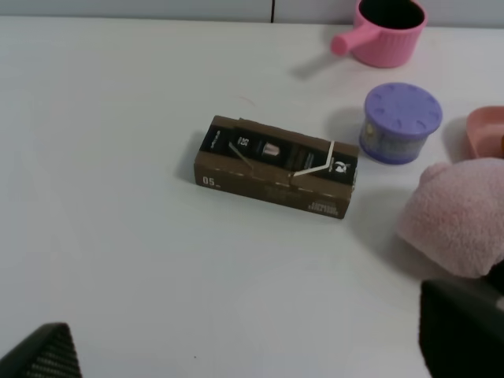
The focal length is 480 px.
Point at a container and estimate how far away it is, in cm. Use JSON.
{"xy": [403, 113], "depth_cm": 47.9}
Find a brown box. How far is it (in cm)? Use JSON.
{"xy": [250, 159], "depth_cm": 45.8}
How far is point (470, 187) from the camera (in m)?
0.380
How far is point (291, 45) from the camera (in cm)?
65.0
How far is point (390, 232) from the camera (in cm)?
45.9
